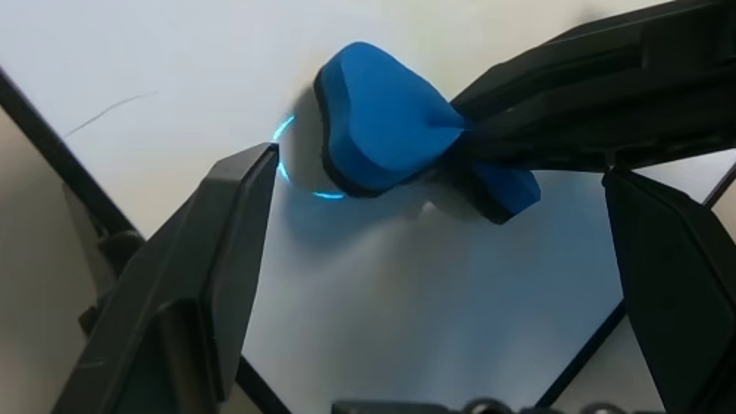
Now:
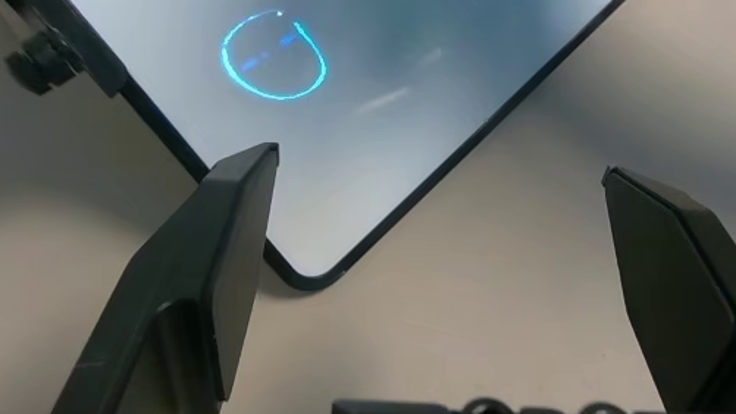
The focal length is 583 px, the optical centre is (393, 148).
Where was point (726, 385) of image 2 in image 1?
on the gripper
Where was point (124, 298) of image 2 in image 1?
on the gripper
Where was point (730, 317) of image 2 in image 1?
on the gripper
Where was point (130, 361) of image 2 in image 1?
on the gripper
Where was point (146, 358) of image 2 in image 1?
on the gripper
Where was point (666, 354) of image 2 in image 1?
on the gripper
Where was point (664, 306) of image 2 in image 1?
on the gripper
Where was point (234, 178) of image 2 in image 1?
on the gripper
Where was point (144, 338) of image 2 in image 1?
on the gripper
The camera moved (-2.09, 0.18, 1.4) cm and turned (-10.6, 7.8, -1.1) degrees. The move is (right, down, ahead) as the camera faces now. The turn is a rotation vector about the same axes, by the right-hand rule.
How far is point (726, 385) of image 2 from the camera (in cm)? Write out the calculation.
Same point in image 1: it moves with the camera, so can't triangulate
Estimated depth ≈ 8.3 cm
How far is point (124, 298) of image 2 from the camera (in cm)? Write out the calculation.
Same point in image 1: it moves with the camera, so can't triangulate
Estimated depth ≈ 7.6 cm
